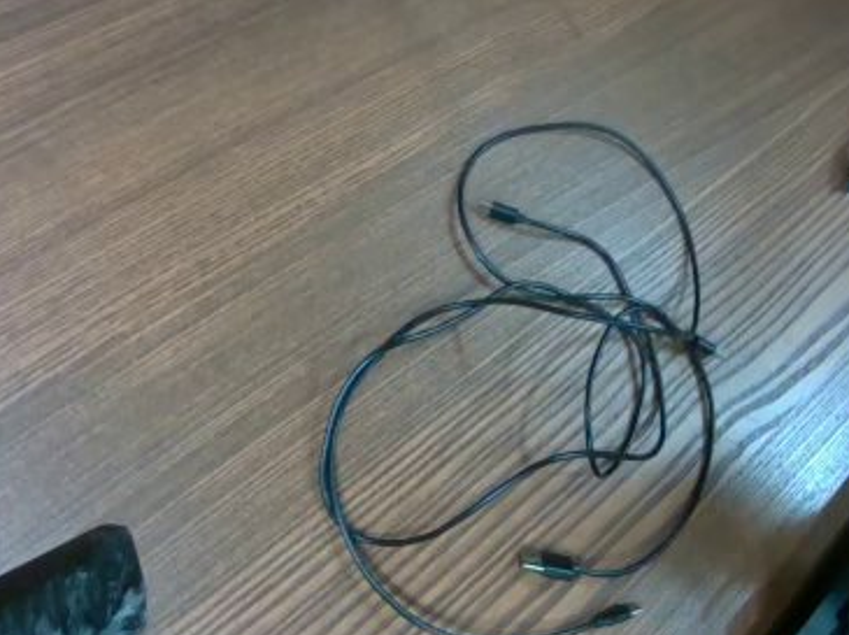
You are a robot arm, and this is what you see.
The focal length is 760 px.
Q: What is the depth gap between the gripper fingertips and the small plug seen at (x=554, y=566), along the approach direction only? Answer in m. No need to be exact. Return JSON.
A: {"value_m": 0.23}
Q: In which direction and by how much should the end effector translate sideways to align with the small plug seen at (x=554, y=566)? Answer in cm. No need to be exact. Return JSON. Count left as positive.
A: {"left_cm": -2}
